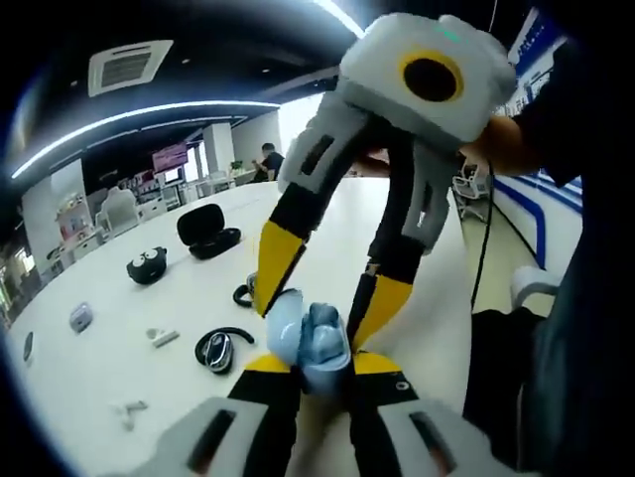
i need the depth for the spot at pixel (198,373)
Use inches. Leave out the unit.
4.3

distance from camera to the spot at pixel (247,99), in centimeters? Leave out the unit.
377.1

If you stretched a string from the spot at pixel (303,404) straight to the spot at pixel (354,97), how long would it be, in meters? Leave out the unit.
0.168

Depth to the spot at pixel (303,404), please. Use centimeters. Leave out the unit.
9.3

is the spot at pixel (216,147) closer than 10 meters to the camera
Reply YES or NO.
YES.

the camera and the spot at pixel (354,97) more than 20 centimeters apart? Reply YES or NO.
NO.

